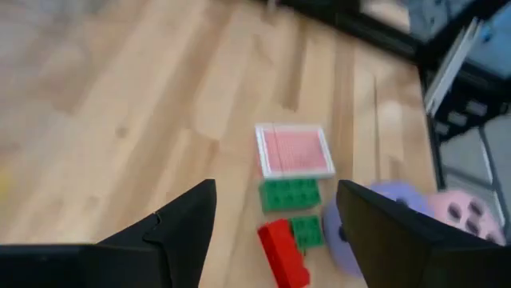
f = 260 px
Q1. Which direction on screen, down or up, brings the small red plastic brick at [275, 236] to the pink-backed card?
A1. Up.

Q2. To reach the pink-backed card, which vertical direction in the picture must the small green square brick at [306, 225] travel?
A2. Up.

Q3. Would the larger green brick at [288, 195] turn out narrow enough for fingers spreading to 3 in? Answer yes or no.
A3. Yes.

